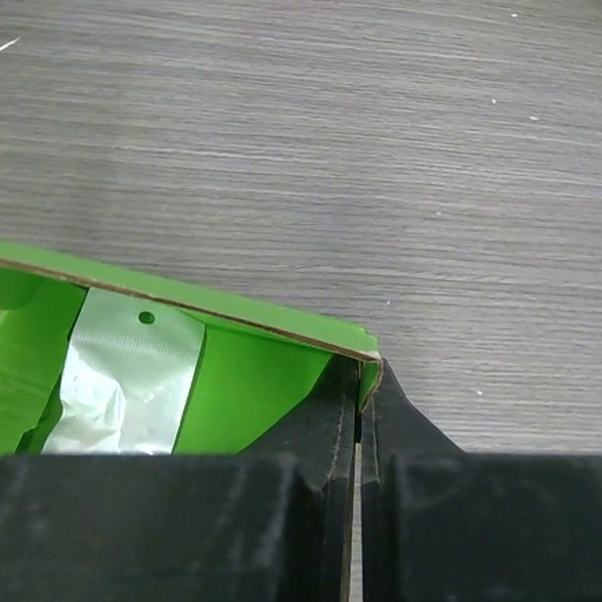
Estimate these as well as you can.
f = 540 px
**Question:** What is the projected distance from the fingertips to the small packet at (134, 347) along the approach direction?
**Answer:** 1.3 cm

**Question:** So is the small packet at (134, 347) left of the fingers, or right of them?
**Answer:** left

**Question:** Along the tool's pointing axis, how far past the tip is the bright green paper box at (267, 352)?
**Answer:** 1.6 cm

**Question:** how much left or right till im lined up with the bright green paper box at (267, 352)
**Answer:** 3.0 cm to the left

